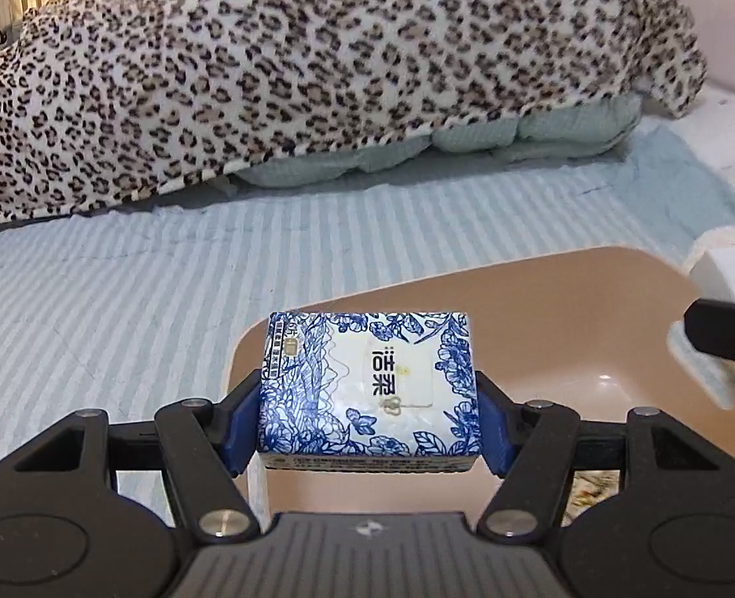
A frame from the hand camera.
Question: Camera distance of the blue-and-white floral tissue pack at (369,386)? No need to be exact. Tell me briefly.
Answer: Roughly 12 cm.

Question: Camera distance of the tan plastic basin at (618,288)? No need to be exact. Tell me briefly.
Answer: Roughly 33 cm.

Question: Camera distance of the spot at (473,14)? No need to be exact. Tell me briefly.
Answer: Roughly 57 cm.

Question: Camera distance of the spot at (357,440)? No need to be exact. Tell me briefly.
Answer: Roughly 12 cm.

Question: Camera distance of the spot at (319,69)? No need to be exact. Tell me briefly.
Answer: Roughly 58 cm.

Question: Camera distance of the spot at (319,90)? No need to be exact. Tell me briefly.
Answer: Roughly 60 cm.

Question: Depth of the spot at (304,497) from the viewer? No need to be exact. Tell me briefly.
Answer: Roughly 29 cm from the viewpoint.

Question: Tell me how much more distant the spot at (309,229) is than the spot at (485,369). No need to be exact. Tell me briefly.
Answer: 25 cm, approximately.

